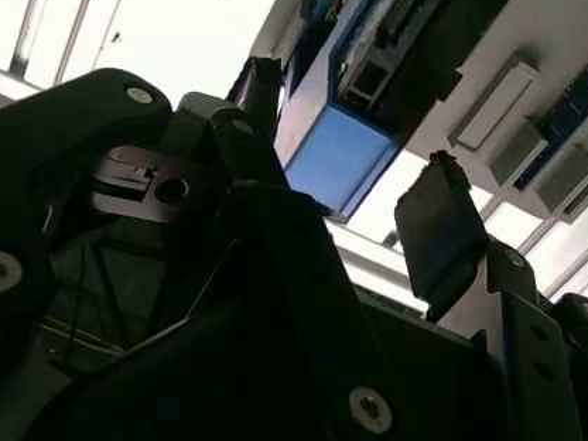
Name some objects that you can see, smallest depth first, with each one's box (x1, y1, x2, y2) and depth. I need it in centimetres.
light blue plastic object: [286, 105, 399, 218]; 14.5 cm
gray rectangular block: [489, 120, 547, 187]; 29.7 cm

